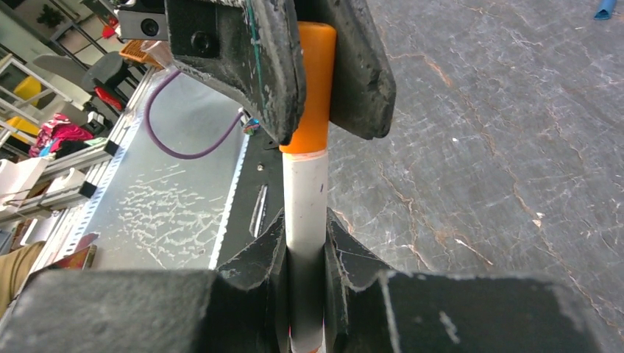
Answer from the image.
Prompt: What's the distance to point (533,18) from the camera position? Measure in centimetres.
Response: Approximately 36.3cm

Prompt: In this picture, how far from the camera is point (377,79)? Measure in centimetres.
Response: Approximately 6.6cm

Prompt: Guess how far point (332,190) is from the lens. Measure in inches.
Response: Approximately 14.4in

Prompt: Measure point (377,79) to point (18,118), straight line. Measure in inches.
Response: Approximately 182.8in

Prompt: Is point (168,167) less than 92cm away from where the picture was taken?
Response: Yep

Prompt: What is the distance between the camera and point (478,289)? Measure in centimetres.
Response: Approximately 3.3cm

